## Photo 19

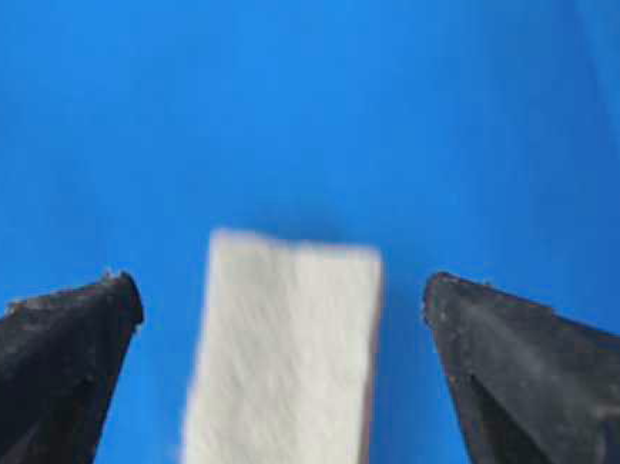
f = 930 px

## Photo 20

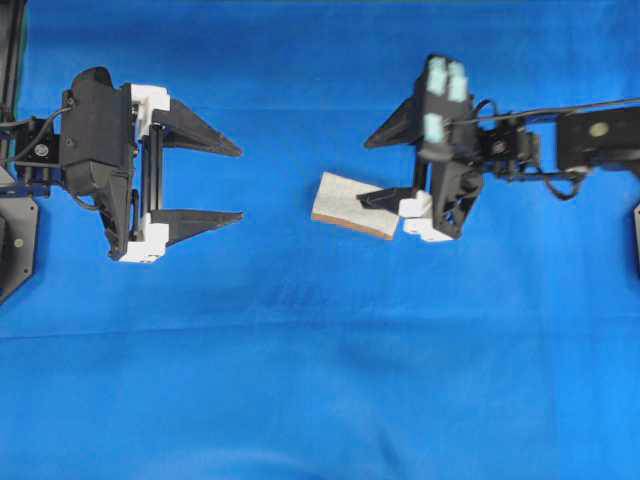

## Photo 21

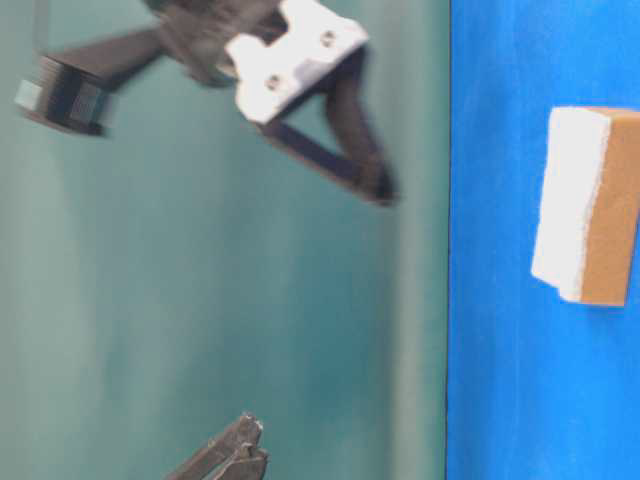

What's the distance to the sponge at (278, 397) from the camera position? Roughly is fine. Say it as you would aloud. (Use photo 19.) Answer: Twenty-eight centimetres
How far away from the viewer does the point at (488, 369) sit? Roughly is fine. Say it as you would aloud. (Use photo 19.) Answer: Twelve centimetres
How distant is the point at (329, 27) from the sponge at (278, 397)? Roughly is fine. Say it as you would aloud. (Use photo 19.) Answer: Fifteen centimetres
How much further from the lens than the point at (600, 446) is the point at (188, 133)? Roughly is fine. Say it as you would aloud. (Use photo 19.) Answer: Twenty-five centimetres
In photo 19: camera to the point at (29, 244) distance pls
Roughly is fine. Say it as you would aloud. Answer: Thirty-two centimetres
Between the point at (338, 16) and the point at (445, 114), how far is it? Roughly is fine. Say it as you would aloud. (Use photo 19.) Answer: Six centimetres
